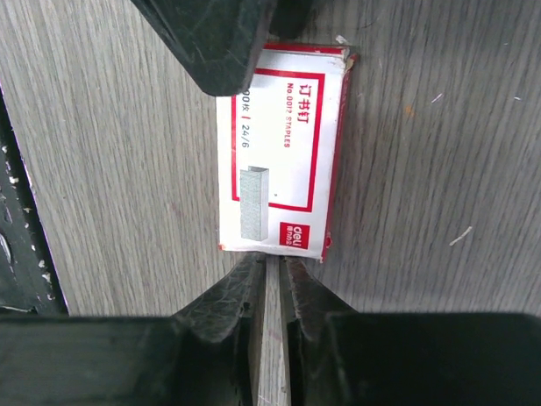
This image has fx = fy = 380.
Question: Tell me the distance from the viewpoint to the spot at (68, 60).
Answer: 5.3 in.

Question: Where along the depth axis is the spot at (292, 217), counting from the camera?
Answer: 4.8 in.

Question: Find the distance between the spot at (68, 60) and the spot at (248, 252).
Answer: 3.7 in.

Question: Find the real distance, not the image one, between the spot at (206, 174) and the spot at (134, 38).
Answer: 2.0 in.

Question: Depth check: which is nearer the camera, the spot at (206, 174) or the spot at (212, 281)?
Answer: The spot at (206, 174).

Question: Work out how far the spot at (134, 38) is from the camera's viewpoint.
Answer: 5.0 in.

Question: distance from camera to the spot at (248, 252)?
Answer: 5.2 in.

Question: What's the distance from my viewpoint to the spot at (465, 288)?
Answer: 5.4 in.

